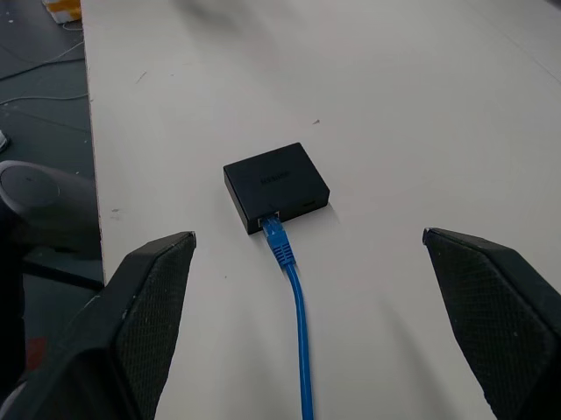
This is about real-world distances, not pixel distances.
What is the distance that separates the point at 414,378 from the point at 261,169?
0.450 ft

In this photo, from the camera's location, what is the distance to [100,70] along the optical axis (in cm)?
29.6

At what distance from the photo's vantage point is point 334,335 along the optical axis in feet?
0.576

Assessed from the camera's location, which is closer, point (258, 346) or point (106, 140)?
point (258, 346)

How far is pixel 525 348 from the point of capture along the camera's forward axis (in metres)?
0.061

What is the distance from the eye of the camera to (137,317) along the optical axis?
63 millimetres

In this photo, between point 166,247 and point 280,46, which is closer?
point 166,247

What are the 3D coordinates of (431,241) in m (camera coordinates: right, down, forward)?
(0.045, 0.009, 0.100)

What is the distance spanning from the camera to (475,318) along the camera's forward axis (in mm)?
77

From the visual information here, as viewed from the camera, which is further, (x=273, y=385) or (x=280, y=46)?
(x=280, y=46)

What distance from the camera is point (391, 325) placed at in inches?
6.95

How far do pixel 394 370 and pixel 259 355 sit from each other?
0.065m

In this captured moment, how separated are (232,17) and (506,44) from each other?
267mm

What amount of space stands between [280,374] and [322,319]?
0.113 feet

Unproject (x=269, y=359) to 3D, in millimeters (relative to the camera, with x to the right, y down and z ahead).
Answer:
(-3, 73, 168)

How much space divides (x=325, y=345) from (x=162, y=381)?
0.114 meters

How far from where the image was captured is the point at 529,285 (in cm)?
6.5

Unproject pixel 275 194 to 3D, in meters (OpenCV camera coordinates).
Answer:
(0.000, -0.009, 0.203)

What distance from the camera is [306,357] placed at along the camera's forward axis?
0.543 ft

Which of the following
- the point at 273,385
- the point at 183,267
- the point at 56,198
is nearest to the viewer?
the point at 183,267

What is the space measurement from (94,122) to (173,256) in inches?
8.87

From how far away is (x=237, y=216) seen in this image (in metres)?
0.218

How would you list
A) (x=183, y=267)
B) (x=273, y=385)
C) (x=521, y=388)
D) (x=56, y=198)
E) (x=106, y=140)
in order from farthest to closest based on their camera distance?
(x=56, y=198) → (x=106, y=140) → (x=273, y=385) → (x=183, y=267) → (x=521, y=388)
